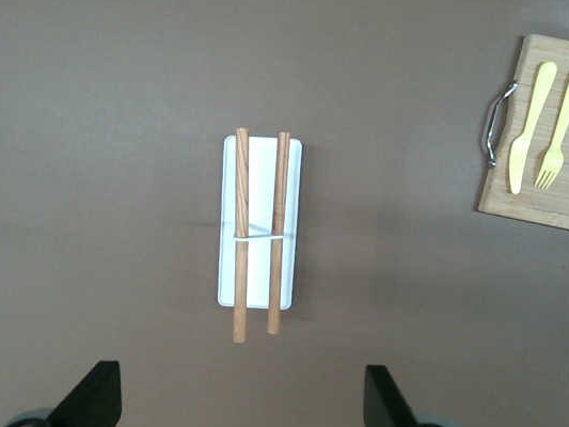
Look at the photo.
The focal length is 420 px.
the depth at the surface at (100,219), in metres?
about 0.578 metres
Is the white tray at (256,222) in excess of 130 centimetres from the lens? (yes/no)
no
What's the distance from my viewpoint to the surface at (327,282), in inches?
about 23.6 inches
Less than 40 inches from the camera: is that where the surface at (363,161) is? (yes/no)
yes
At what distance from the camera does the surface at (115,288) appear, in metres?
about 0.589 metres
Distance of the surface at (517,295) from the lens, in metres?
about 0.609 metres
